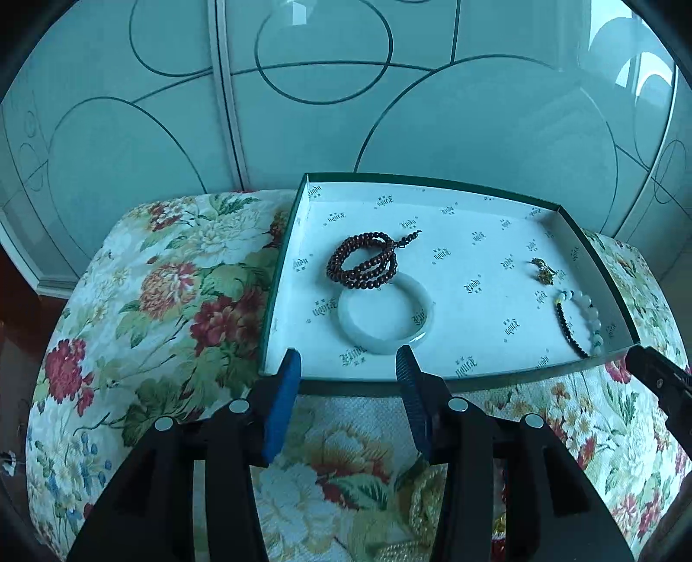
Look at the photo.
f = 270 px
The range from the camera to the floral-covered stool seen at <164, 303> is 19.4 cm.
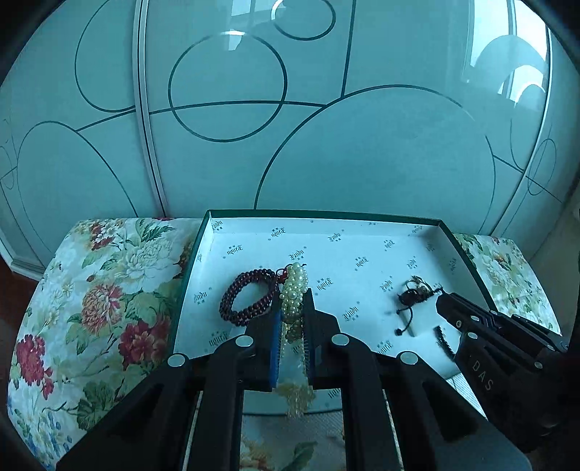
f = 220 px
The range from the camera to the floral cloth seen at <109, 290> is 18.9 cm.
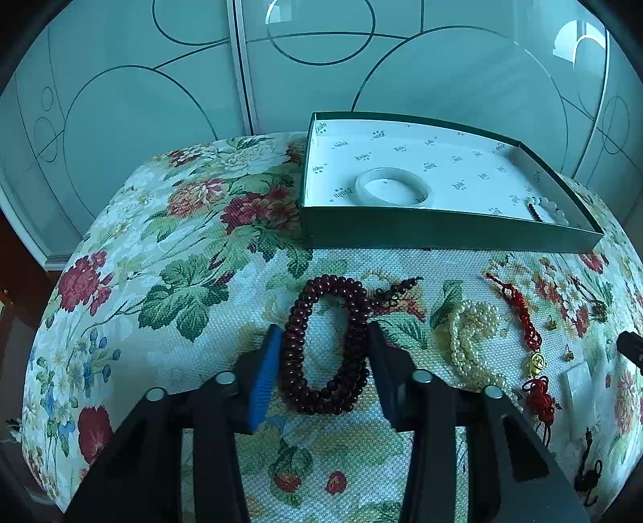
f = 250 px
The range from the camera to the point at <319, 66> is 26.7 cm.
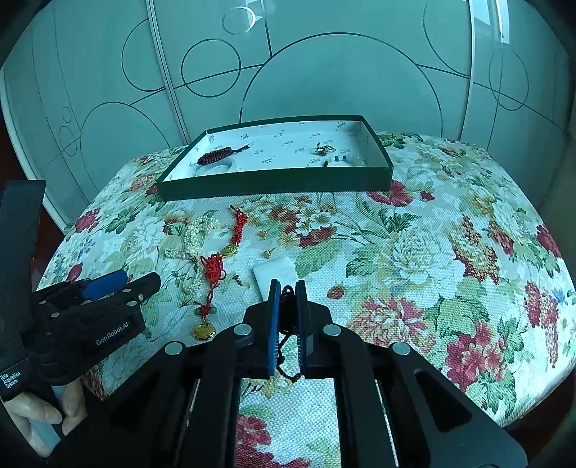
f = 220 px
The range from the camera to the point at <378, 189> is 26.2 cm.
